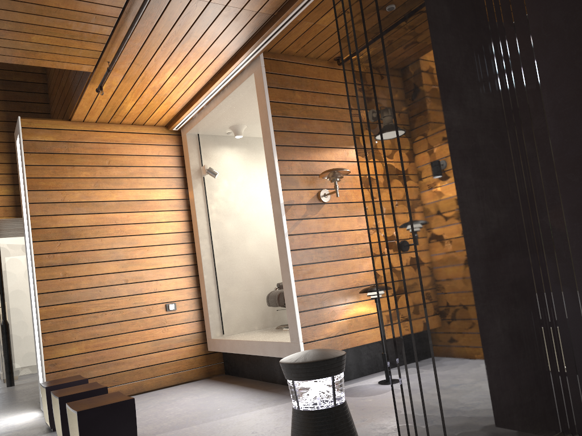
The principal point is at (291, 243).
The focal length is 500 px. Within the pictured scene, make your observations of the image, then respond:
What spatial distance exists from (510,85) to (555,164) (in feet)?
1.85

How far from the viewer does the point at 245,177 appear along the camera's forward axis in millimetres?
6378

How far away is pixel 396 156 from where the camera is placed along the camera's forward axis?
1843 mm

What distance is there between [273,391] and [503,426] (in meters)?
3.10

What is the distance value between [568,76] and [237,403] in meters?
3.48

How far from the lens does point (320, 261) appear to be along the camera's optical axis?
4512mm

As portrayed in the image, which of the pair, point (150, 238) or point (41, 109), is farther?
point (41, 109)

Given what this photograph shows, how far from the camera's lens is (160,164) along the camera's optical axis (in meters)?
5.99

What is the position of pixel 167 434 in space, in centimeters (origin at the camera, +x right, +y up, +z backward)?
(-91, -141, -371)

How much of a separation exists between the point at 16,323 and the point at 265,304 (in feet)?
16.3

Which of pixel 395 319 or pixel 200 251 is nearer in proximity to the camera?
pixel 395 319

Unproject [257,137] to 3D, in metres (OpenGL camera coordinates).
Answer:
(-0.44, 1.38, -6.55)

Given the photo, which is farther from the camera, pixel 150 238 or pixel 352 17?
pixel 150 238

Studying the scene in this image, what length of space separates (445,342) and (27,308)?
8.81m

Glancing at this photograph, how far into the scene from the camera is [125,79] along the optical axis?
4.68 meters

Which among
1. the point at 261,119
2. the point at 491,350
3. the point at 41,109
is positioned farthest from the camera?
the point at 41,109

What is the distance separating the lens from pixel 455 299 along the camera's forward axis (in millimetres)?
1790

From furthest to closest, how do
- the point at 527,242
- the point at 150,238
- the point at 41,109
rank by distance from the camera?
the point at 41,109
the point at 150,238
the point at 527,242

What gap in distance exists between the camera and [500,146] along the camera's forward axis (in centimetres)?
207

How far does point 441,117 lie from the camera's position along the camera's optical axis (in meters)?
1.89

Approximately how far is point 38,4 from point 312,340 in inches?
128

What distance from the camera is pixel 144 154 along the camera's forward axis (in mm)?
5901

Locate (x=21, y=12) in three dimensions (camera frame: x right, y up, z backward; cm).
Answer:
(-185, 159, -346)
